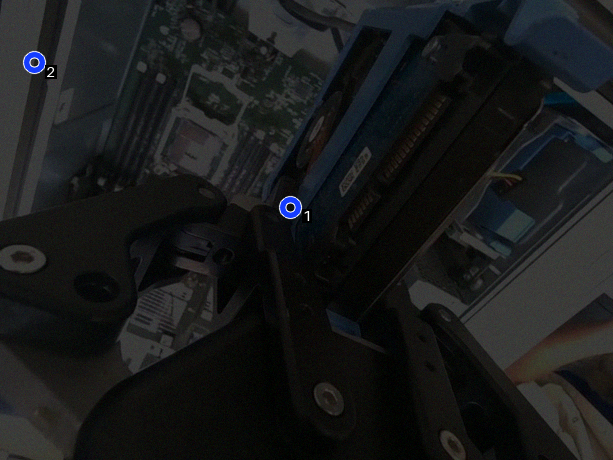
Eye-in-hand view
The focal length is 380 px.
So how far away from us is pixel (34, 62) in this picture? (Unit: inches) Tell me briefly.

The depth is 10.1 in.

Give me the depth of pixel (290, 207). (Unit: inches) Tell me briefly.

I'd say 5.1 in.

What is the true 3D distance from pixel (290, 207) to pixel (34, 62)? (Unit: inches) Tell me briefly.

Best guess: 9.7 in.

